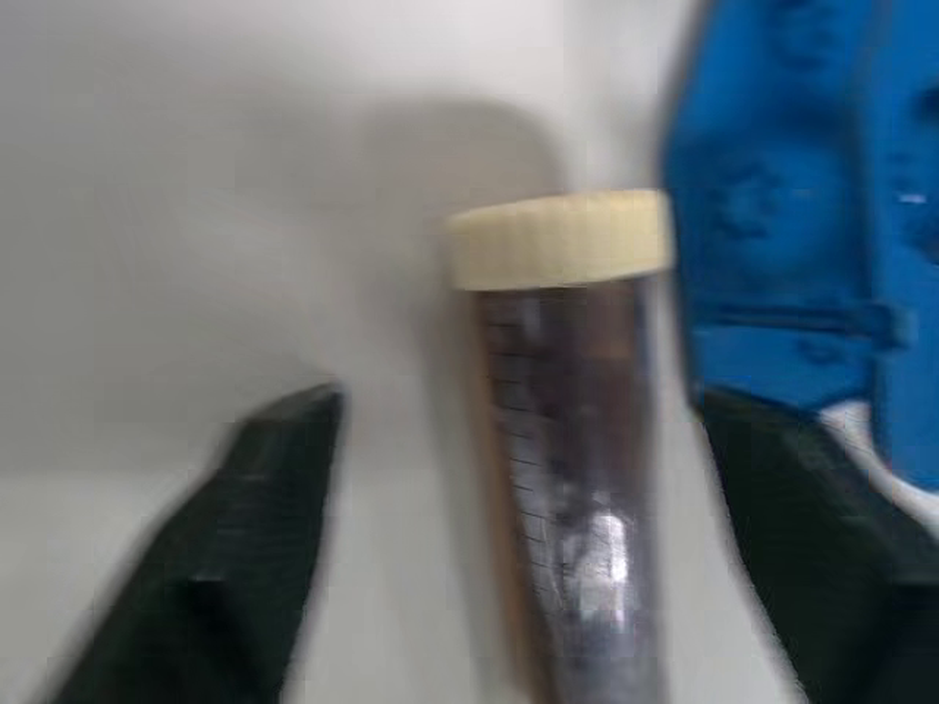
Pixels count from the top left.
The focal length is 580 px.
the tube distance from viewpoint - 9.5cm
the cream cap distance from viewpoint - 8.5cm
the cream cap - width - 1.3cm
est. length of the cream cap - 3.6cm
